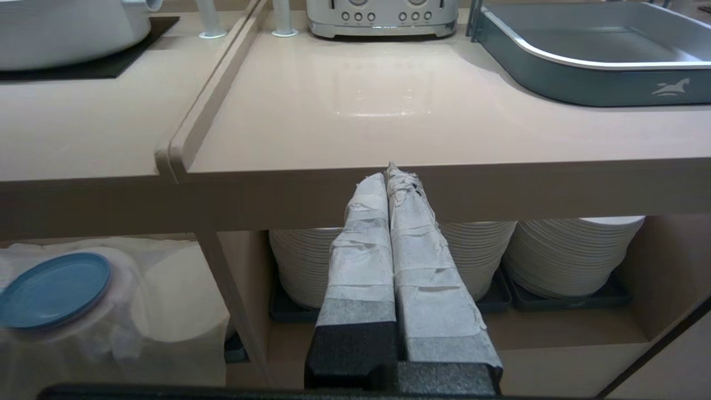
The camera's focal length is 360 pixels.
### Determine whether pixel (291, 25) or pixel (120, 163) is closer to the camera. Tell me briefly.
It looks like pixel (120, 163) is nearer.

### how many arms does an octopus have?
eight arms

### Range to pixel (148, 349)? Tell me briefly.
It's 0.670 m away.

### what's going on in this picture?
a gripper with its two fingers wrapped in pale tape is in front of a beige counter with a toaster and a grey tray on top, and stacks of white plates on the shelf below.

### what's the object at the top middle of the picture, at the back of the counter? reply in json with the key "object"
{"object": "toaster"}

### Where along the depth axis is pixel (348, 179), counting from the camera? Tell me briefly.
That's 0.398 m.

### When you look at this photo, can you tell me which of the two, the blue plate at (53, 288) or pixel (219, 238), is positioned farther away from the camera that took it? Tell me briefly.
Looks like the blue plate at (53, 288).

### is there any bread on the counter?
no, none in view

